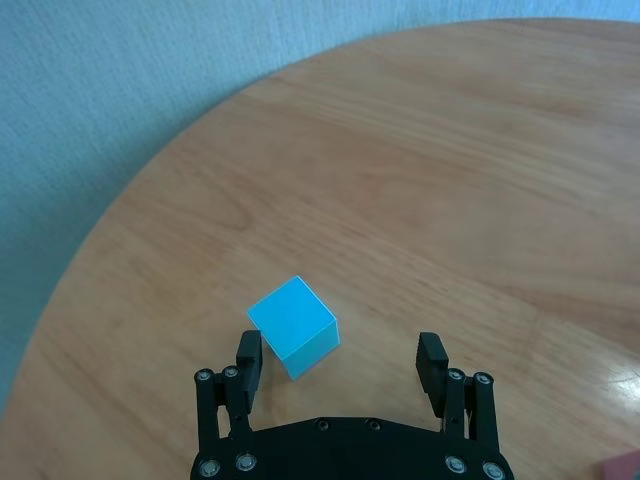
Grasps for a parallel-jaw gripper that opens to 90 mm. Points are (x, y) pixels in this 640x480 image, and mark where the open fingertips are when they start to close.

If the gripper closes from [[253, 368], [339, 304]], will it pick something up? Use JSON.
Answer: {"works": true}

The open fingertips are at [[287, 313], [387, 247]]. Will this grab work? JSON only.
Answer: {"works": false, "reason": "finger_hits_object"}

